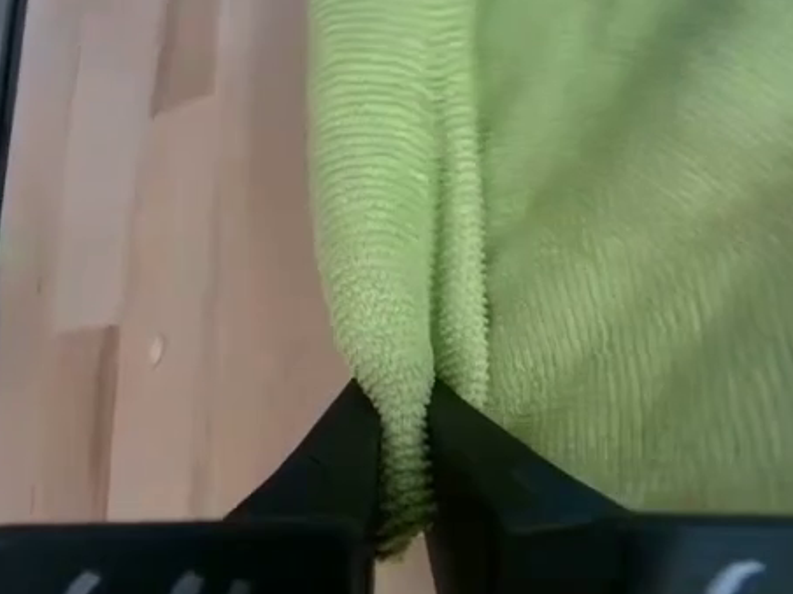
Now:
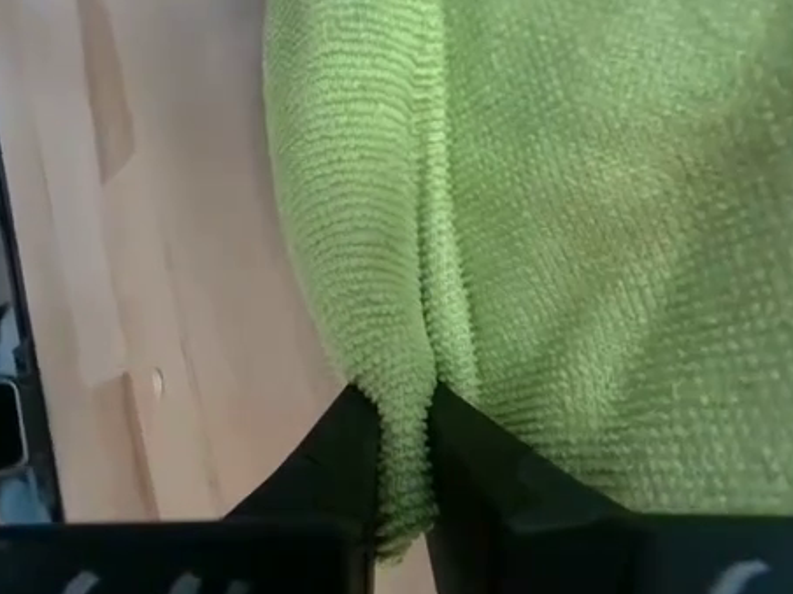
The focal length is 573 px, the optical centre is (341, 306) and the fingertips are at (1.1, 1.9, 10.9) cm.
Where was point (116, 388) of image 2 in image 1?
[95, 340]
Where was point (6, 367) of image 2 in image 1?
out of view
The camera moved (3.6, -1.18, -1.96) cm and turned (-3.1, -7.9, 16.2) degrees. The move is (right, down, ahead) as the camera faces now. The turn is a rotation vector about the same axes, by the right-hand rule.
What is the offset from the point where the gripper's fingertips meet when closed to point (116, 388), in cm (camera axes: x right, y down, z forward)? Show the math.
In image 1: (95, 340)
Lens distortion: small
Without the rotation = (95, 340) rotated by (3.1, 7.9, -16.2) degrees = (198, 362)
Disparity in x = 198 - 116 = 82 px
Pixels from centre = 198 - 341 = -143 px
Depth = (focal length × move right - pixels from centre × move ahead) / disparity = (573 × 3.6 - (-143) × (-1.96)) / 82 = (2062.8 - 280.28) / 82 = 1782.52 / 82 = 21.7 cm
Right of the camera = (x - centre x) × depth / focal length = (116 - 341) × 21.7 / 573 = -8.5 cm
Down from the camera = (y - centre y) × depth / focal length = (388 - 306) × 21.7 / 573 = 3.1 cm
Offset = (right, down, depth) - fingertips = (-8.5, 3.1, 21.7) - (1.1, 1.9, 10.9) = (-9.6, 1.2, 10.8) cm
Would closing now pinch that exact spot? no
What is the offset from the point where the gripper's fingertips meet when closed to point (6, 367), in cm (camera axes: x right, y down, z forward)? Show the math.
In image 1: out of view, so can't triangulate
Depth ≈ 28.7 cm
Right of the camera ≈ -17.0 cm
Down from the camera ≈ 3.1 cm
Offset = (right, down, depth) - fingertips = (-17.0, 3.1, 28.7) - (1.1, 1.9, 10.9) = (-18.1, 1.2, 17.8) cm
Would closing now pinch that exact spot? no
